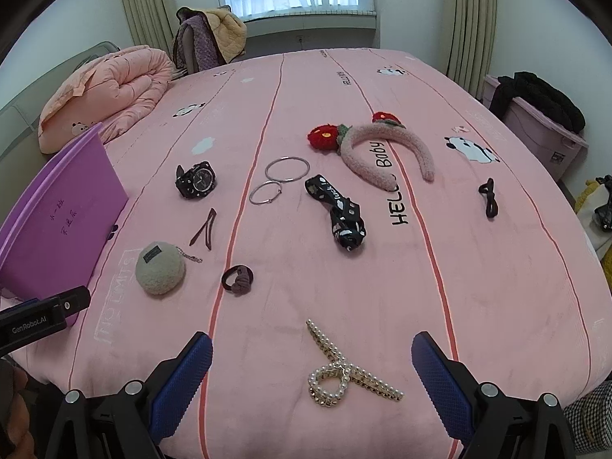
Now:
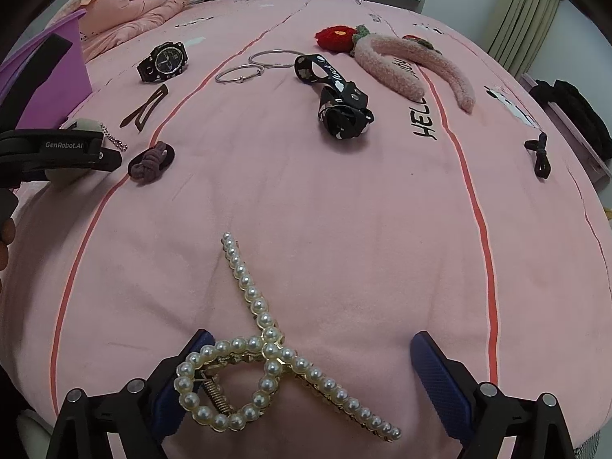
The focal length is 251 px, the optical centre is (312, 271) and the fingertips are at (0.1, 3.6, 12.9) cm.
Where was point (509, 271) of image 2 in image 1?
[460, 306]
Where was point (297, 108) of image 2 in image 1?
[318, 225]
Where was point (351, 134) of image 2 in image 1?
[355, 247]
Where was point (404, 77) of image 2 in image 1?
[380, 176]
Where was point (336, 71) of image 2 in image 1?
[335, 190]
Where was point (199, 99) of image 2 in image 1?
[247, 222]
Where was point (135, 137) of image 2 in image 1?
[208, 254]
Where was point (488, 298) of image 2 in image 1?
[446, 327]
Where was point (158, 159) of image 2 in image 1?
[248, 280]
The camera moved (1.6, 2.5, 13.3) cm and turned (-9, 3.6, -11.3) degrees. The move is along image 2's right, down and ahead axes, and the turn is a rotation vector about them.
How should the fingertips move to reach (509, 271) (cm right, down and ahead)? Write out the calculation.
Same point in image 1: (460, 306)
Lens distortion: too large to triangulate
Estimated depth ≈ 12.2 cm
Right of the camera ≈ 12.4 cm
Down from the camera ≈ 0.0 cm
From the fingertips = (right, down, depth) - fingertips = (12.4, 0.0, 12.2) - (0.1, 3.6, 12.9) = (12.3, -3.6, -0.7) cm
Would the fingertips close on that exact spot? no
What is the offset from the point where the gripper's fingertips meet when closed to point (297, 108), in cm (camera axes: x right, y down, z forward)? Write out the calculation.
Same point in image 1: (318, 225)
Lens distortion: too large to triangulate
Estimated depth ≈ 16.6 cm
Right of the camera ≈ -1.2 cm
Down from the camera ≈ -12.7 cm
From the fingertips = (right, down, depth) - fingertips = (-1.2, -12.7, 16.6) - (0.1, 3.6, 12.9) = (-1.3, -16.3, 3.7) cm
Would the fingertips close on that exact spot? no
